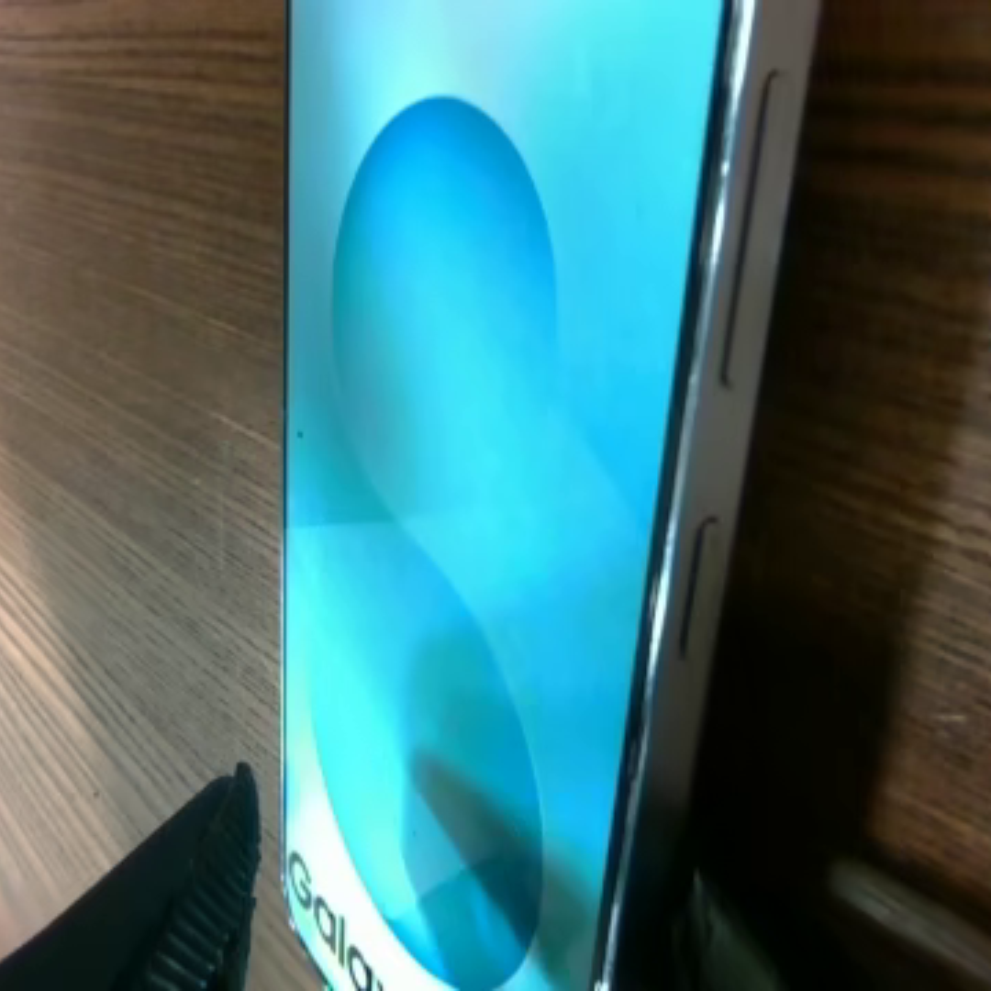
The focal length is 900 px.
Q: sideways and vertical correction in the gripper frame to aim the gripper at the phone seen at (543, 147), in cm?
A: 0.8 centimeters to the right, then 6.7 centimeters up.
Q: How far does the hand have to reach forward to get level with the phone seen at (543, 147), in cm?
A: About 0.5 centimeters.
